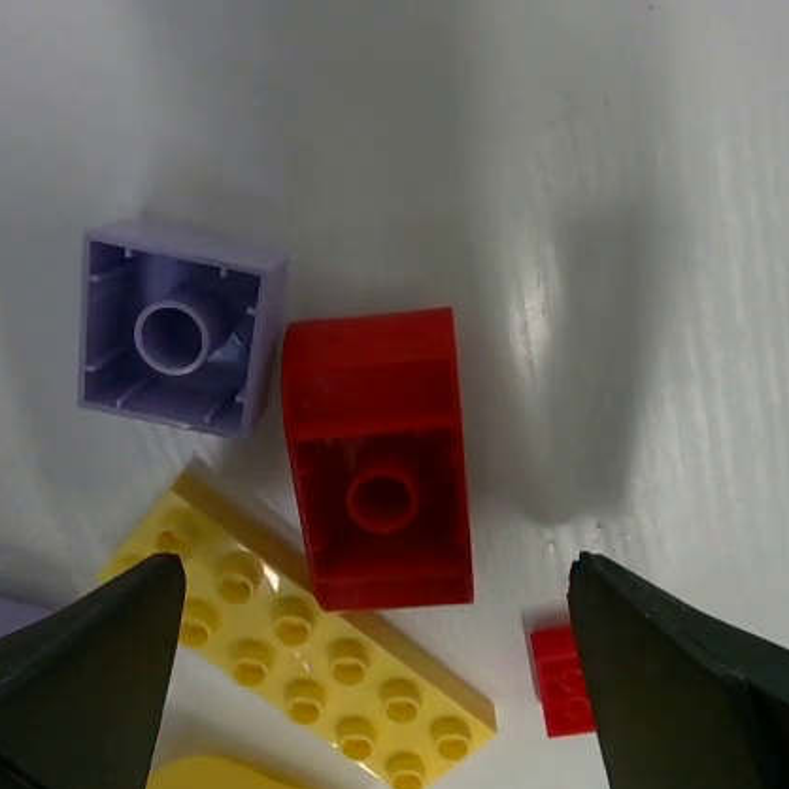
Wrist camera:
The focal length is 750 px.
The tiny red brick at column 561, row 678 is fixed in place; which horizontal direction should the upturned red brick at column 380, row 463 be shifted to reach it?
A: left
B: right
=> B
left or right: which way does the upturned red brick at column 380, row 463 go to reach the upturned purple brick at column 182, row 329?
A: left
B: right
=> A
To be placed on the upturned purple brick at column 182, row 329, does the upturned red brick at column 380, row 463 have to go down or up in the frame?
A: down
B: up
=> B
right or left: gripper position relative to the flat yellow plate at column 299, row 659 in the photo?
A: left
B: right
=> B
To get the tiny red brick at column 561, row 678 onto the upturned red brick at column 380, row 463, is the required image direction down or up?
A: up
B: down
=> A
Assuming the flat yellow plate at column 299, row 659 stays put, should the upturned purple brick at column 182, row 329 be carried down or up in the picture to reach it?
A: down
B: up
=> A
